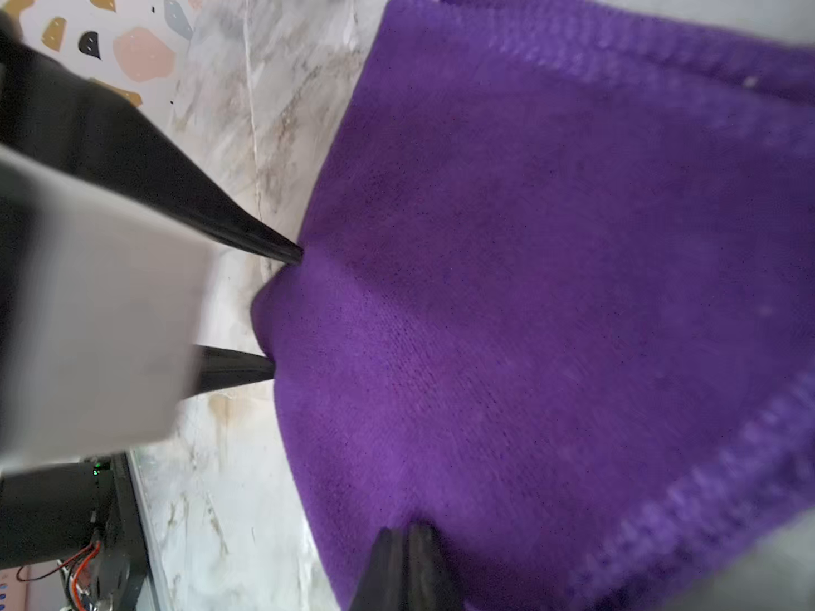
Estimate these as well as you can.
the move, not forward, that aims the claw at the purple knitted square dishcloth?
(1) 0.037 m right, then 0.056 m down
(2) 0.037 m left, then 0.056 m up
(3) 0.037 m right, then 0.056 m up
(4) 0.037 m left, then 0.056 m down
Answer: 3
